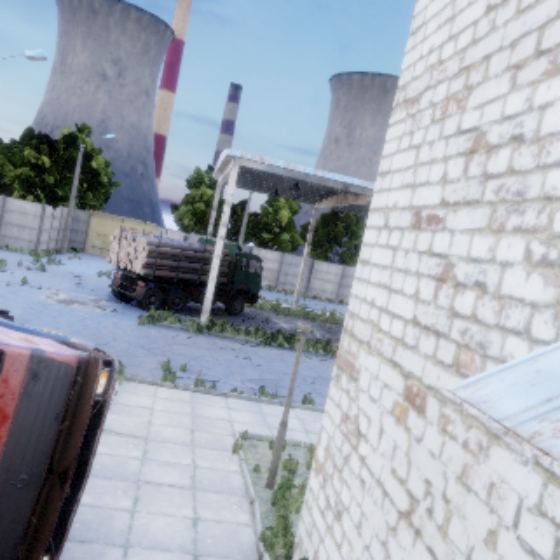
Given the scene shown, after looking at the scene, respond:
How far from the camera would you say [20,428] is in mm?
5929

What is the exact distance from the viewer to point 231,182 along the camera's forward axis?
2545 centimetres

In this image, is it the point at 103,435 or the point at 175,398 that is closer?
the point at 103,435

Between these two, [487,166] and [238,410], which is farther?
[238,410]

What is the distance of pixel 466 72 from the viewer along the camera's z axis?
19.6 ft

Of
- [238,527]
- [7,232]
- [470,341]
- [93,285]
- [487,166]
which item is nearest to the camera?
[470,341]

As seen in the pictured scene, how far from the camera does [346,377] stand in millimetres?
7785

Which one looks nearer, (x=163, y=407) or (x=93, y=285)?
(x=163, y=407)

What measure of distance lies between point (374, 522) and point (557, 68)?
15.4 feet

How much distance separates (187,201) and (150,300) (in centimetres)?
3957

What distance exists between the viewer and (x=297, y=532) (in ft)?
28.1

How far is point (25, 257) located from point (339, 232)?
28464 mm

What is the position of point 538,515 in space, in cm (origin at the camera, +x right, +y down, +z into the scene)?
(167, 153, 362)

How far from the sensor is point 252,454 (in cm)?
1236

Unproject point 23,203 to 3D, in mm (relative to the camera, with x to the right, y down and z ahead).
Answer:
(-18816, -5591, 40779)

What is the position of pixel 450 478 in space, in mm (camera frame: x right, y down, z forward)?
(1437, 1679, 4696)

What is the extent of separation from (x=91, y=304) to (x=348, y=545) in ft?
72.2

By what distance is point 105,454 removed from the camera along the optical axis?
10787 mm

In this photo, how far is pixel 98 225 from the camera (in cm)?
5002

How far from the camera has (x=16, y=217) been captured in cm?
4079

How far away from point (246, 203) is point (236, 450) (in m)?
45.4

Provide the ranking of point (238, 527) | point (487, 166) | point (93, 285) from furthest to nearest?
point (93, 285) > point (238, 527) > point (487, 166)

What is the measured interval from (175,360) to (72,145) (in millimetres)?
35208
